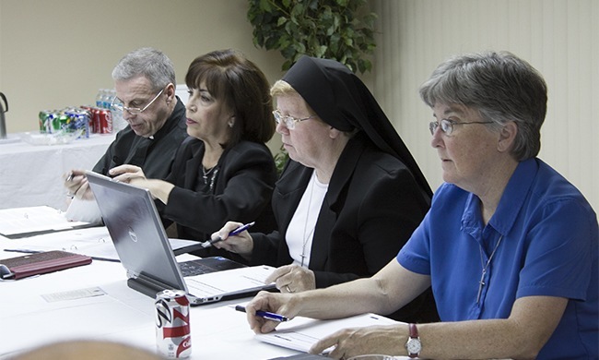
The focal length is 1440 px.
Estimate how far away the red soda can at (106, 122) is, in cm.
956.9
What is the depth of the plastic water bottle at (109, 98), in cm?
990.7
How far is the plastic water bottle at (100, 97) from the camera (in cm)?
1006.5
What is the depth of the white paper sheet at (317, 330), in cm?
324.7
